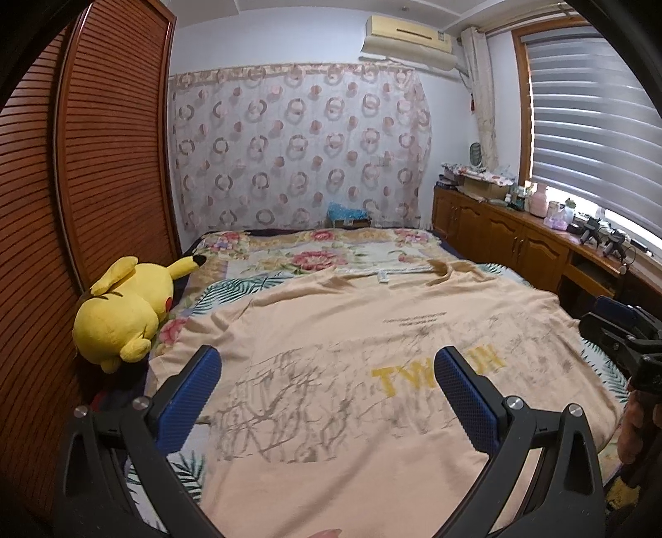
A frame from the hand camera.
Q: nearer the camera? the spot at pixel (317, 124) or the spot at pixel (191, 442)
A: the spot at pixel (191, 442)
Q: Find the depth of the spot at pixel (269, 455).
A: ~18.1 centimetres
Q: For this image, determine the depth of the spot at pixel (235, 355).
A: ~29.0 centimetres
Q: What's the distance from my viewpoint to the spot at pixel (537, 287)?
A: ~112.5 centimetres
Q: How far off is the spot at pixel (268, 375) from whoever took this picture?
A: ~26.9 centimetres
